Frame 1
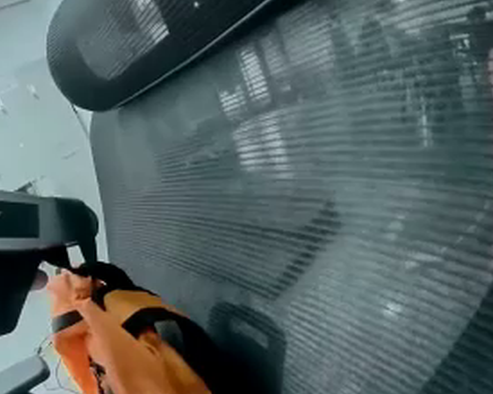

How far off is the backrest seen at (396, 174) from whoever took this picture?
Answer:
14.3 cm
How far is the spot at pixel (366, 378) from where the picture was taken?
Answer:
15.1 cm
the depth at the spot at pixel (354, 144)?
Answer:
15.6 cm
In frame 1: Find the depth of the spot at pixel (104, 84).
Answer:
28.1 cm
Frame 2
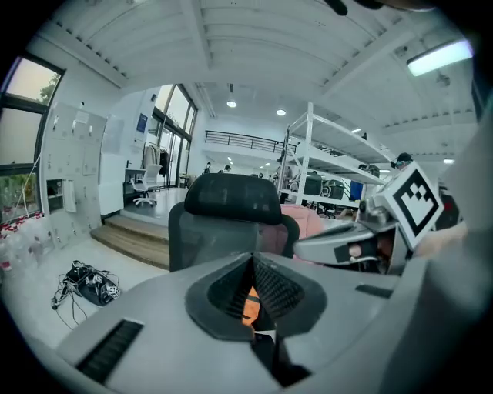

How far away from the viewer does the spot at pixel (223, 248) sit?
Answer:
42.9 cm
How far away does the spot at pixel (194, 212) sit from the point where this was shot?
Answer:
41.2 cm
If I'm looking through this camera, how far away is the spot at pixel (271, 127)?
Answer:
638.3 cm
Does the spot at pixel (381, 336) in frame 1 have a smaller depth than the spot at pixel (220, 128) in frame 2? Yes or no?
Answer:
Yes
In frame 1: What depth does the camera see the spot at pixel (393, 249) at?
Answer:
14.5 cm
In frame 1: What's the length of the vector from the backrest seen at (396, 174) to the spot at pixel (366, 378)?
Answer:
12.5 cm
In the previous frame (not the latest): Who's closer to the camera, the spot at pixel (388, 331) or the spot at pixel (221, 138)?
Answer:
The spot at pixel (388, 331)
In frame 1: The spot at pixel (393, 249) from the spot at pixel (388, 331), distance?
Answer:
4.8 cm
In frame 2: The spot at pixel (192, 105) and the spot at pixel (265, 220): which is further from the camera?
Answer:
The spot at pixel (192, 105)
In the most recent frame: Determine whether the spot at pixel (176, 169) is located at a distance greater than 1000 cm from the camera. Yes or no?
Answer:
No
